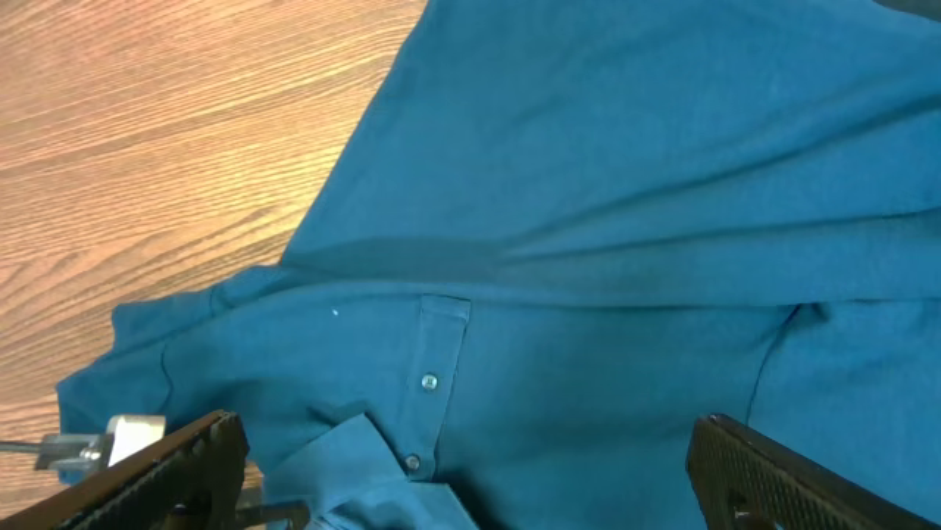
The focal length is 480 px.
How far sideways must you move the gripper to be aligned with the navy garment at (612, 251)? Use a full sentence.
The lateral move that lines the hand up with the navy garment is 10.2 centimeters to the right.
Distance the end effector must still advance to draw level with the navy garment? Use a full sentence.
The along-axis distance from the fingertips to the navy garment works out to 23.9 centimeters.
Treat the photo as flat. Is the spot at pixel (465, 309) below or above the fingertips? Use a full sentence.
In the photo, the spot at pixel (465, 309) is above the fingertips.
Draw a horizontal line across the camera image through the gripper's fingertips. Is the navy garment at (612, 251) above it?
Yes.
